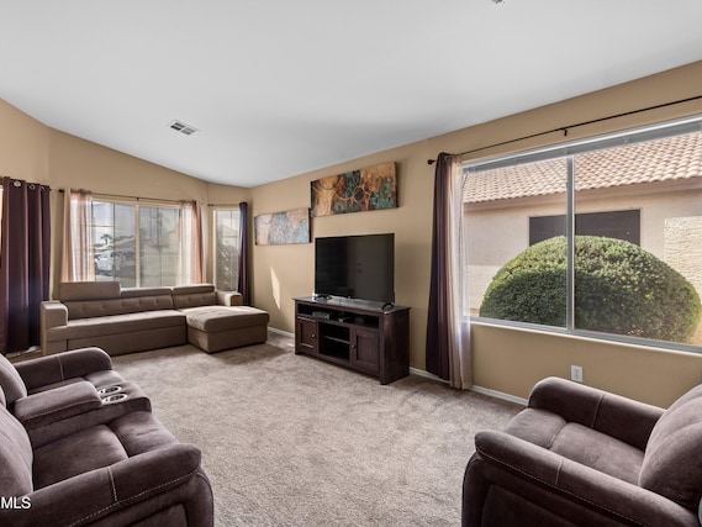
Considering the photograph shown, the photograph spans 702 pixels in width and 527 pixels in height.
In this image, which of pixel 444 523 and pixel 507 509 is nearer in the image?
pixel 507 509

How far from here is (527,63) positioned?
96.0 inches

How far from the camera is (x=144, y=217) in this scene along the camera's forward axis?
5856 millimetres

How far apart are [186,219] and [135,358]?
2.69 metres

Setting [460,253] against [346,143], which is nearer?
[460,253]

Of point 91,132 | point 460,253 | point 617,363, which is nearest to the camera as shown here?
point 617,363

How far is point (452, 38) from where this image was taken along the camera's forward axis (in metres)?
2.24

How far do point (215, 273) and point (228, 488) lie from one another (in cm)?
514

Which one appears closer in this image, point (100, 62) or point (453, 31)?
point (453, 31)

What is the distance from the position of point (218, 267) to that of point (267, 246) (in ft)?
4.00

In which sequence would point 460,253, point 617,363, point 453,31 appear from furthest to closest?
point 460,253
point 617,363
point 453,31

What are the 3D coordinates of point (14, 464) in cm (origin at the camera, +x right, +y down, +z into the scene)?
(-102, 61, 105)

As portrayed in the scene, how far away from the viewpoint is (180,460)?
1212 millimetres

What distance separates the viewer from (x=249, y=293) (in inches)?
254

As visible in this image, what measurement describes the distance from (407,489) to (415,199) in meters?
2.77

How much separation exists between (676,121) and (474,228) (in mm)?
1594

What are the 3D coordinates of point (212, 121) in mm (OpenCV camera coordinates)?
(-1533, -1568, 3931)

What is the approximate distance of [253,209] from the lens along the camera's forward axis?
6425 millimetres

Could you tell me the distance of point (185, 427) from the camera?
2.61 meters

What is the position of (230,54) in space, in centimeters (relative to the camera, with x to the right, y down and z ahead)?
(-91, -156, 266)

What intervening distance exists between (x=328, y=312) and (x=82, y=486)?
3.25 meters

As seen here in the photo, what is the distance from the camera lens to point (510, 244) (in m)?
3.39

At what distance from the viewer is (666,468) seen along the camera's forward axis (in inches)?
46.5
